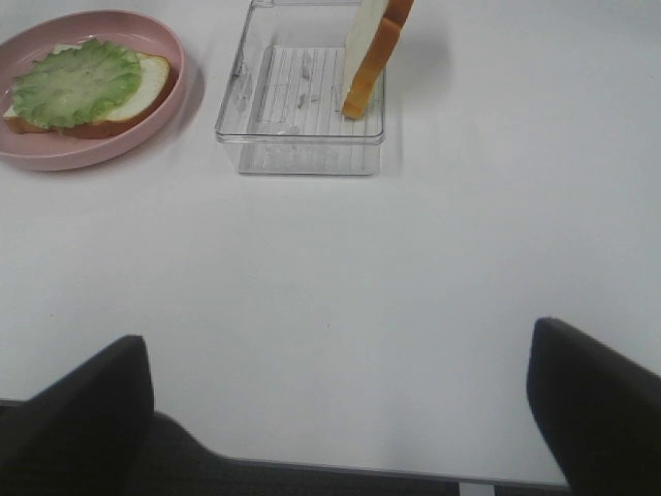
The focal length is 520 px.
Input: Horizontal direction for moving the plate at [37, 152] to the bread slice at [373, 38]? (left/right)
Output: Right
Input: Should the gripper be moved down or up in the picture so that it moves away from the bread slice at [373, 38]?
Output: Down
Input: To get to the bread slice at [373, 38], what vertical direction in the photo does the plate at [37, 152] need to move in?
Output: Up
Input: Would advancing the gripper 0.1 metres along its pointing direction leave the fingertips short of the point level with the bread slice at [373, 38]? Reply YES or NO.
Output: YES
